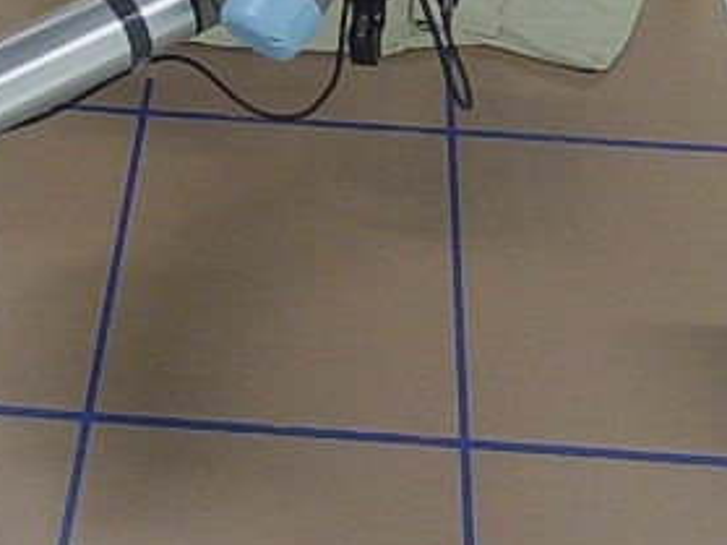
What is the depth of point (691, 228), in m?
1.16
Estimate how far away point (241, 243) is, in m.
1.14
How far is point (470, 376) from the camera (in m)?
1.04
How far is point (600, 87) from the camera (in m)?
1.28
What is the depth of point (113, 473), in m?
0.99
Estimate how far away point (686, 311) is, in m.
1.09
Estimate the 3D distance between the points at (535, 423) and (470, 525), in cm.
13.3
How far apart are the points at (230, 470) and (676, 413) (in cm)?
47.7
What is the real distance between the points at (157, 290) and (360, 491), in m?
0.32
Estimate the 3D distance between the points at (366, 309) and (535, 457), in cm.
23.6
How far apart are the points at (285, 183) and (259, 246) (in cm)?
9.5
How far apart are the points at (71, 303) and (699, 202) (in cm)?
76.4
